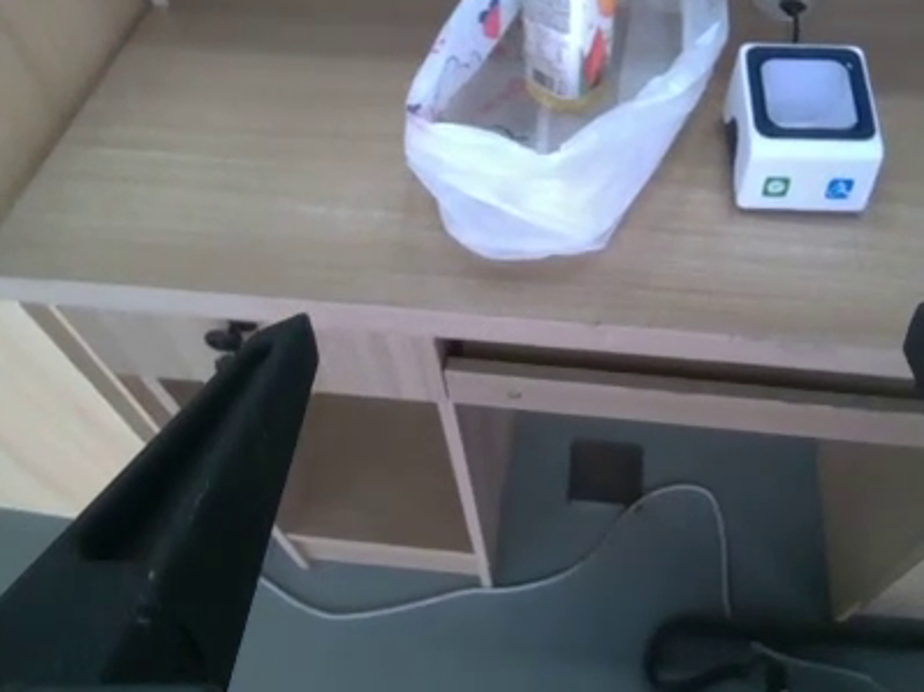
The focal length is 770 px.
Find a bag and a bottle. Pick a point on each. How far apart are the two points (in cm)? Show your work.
Bag: at (533, 200), depth: about 49.2 cm
Bottle: at (554, 40), depth: about 58.0 cm
Gap across the image: about 14.2 cm
Depth gap = 58.0 - 49.2 = 8.8 cm
Distance = sqrt(gap across the image^2 + depth gap^2) = sqrt(14.2^2 + 8.8^2) = 16.7 cm
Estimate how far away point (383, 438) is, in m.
1.140
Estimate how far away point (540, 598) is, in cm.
113.2
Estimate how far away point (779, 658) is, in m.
1.084
